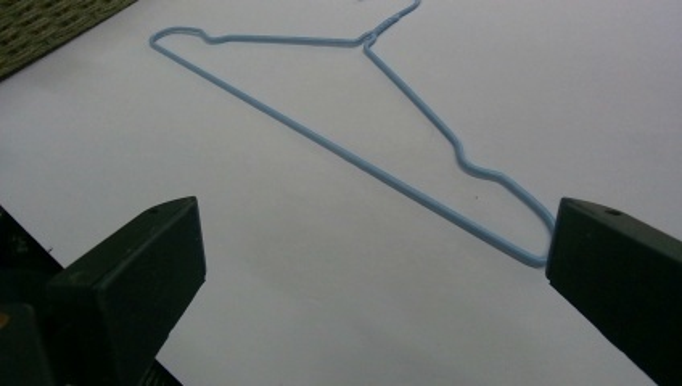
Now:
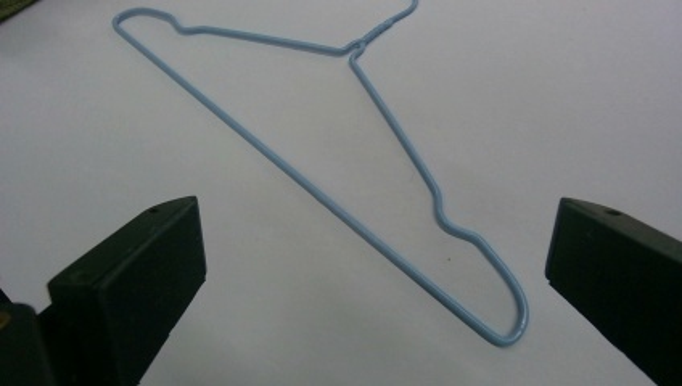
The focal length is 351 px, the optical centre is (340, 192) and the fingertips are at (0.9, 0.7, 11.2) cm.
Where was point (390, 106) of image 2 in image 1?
[405, 80]
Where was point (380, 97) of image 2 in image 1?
[395, 73]
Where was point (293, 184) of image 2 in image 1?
[322, 149]
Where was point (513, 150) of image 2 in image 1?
[525, 104]
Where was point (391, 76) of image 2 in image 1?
[403, 57]
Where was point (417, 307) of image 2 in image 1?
[451, 241]
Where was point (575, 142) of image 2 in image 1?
[581, 93]
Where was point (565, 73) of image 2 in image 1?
[564, 42]
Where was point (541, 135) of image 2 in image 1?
[548, 91]
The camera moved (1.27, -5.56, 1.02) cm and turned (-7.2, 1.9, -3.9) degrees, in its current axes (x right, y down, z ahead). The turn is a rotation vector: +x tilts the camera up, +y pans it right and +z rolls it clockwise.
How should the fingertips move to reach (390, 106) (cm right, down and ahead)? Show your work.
Same point in image 1: (405, 80)
Lens distortion: small
Without the rotation = (405, 80) rotated by (7.2, -1.9, 3.9) degrees = (405, 35)
Parallax in y = 35 − 106 = -71 px
Pixels from centre = 35 − 192 = -157 px
Depth = (focal length × move down − pixels from centre × move ahead) ÷ parallax = (351 × (-5.56) − (-157) × 1.02) ÷ (-71) = (-1951.56 − (-160.14)) ÷ (-71) = -1791.42 ÷ (-71) = 25.2 cm
Right of the camera = (x − centre x) × depth ÷ focal length = (390 − 340) × 25.2 ÷ 351 = 3.6 cm
Down from the camera = (y − centre y) × depth ÷ focal length = (106 − 192) × 25.2 ÷ 351 = -6.2 cm
From the fingertips = (right, down, depth) − fingertips = (3.6, -6.2, 25.2) − (0.9, 0.7, 11.2) = (2.7, -6.9, 14.0) cm
Between the fingers? no
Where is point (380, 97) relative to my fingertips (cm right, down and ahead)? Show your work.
Same point in image 1: (395, 73)
Lens distortion: small
Without the rotation = (395, 73) rotated by (7.2, -1.9, 3.9) degrees = (396, 26)
Parallax in y = 26 − 97 = -71 px
Pixels from centre = 26 − 192 = -166 px
Depth = (focal length × move down − pixels from centre × move ahead) ÷ parallax = (351 × (-5.56) − (-166) × 1.02) ÷ (-71) = (-1951.56 − (-169.32)) ÷ (-71) = -1782.24 ÷ (-71) = 25.1 cm
Right of the camera = (x − centre x) × depth ÷ focal length = (380 − 340) × 25.1 ÷ 351 = 2.9 cm
Down from the camera = (y − centre y) × depth ÷ focal length = (97 − 192) × 25.1 ÷ 351 = -6.8 cm
From the fingertips = (right, down, depth) − fingertips = (2.9, -6.8, 25.1) − (0.9, 0.7, 11.2) = (2.0, -7.5, 13.9) cm
Between the fingers? no
